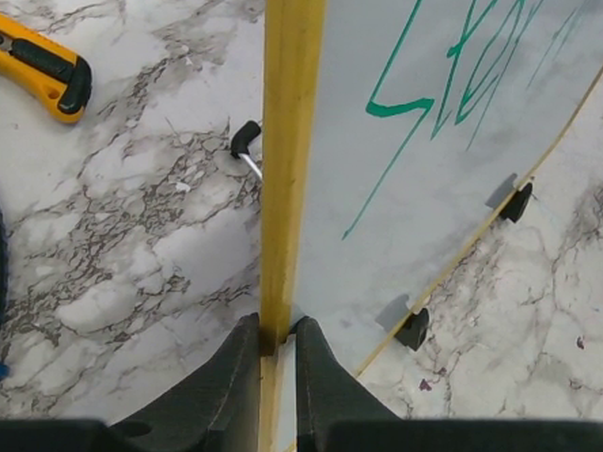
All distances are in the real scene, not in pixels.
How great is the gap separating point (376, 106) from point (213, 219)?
8.97 inches

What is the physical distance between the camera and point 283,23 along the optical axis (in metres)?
0.069

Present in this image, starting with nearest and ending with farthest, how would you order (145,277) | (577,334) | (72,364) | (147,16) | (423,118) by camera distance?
(423,118) < (72,364) < (145,277) < (147,16) < (577,334)

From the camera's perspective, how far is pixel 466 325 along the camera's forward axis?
36.4 centimetres

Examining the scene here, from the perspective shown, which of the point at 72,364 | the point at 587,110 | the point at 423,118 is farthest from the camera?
the point at 587,110

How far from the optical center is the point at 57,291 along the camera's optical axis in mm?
268

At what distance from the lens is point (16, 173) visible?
0.916 feet

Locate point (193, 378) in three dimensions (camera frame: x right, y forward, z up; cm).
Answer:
(-2.0, 9.8, -2.8)

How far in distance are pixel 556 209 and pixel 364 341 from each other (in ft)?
0.889

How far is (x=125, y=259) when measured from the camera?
0.286 meters

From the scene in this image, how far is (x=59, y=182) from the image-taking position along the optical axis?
28.6cm

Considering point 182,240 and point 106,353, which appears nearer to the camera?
point 106,353

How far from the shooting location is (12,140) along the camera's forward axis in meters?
0.284

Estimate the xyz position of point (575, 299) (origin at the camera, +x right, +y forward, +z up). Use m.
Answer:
(0.217, 0.415, -0.058)

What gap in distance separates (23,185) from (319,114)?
9.66 inches

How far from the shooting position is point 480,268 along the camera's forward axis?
1.264 feet

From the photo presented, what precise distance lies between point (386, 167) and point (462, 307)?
27.3 centimetres

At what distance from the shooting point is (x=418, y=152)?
134mm

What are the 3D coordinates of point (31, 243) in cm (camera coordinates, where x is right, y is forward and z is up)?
(-13.7, 27.0, -0.9)

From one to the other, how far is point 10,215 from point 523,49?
0.806 feet

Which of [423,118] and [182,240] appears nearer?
[423,118]

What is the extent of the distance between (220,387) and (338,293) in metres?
0.070

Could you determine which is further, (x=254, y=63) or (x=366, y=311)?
(x=254, y=63)
